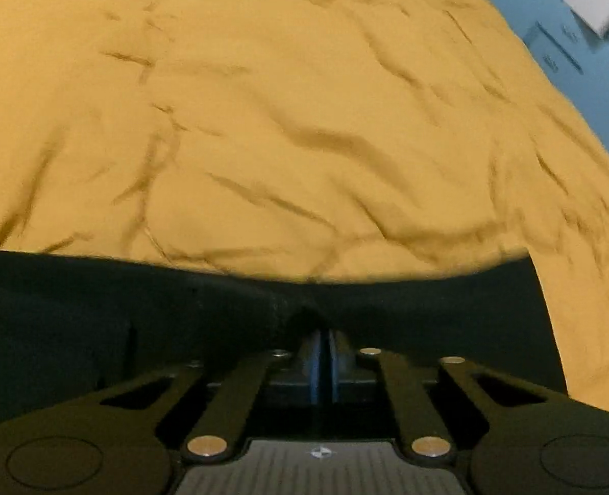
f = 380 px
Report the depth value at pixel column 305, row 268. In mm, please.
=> The range from the camera to pixel column 305, row 268 is 187 millimetres.
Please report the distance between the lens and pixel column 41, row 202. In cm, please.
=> The camera sees pixel column 41, row 202 at a depth of 16.4 centimetres.
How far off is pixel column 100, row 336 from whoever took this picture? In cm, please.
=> Pixel column 100, row 336 lies at roughly 12.1 centimetres from the camera.
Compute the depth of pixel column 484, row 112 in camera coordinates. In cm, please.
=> Looking through the camera, pixel column 484, row 112 is about 32.2 centimetres away.
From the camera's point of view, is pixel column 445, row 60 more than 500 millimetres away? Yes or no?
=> No.
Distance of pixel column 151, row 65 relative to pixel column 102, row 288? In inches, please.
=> A string stretched from pixel column 102, row 288 to pixel column 151, row 65 would measure 7.5 inches.
